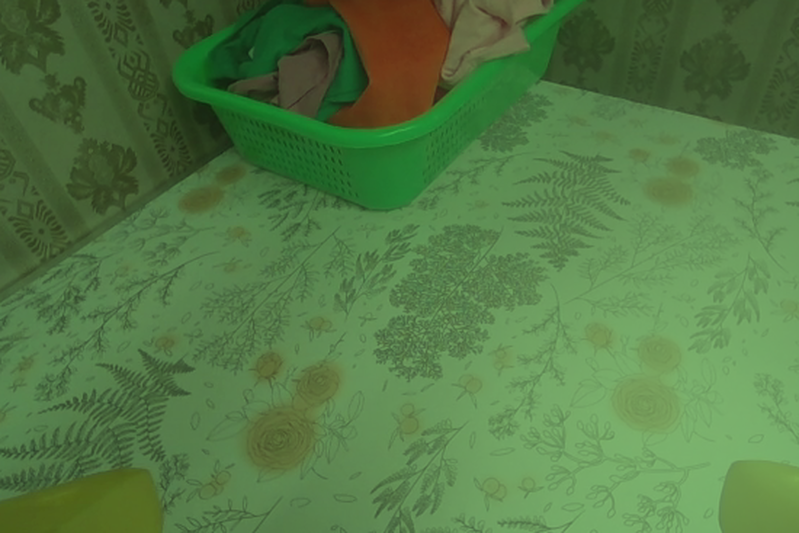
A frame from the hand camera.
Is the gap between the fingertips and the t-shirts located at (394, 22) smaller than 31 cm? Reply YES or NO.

NO

